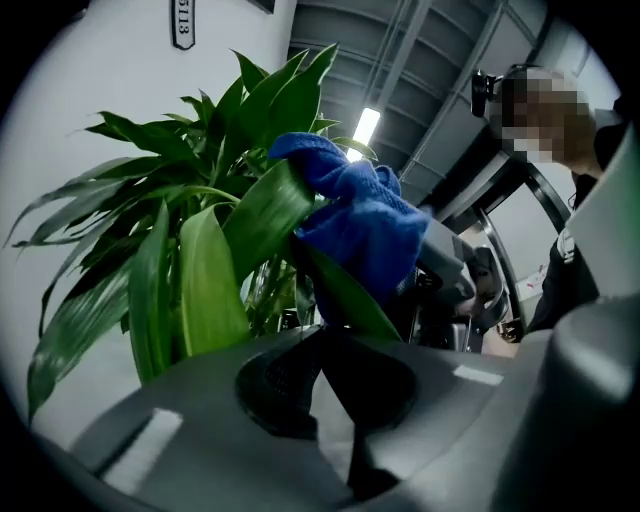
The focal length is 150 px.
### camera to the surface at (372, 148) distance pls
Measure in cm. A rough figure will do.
About 174 centimeters.

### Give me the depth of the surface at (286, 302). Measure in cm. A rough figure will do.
It's 26 centimeters away.

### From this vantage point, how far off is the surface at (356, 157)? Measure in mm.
About 1583 millimeters from the camera.

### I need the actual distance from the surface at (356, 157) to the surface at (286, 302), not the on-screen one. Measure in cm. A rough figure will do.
Looks like 188 centimeters.

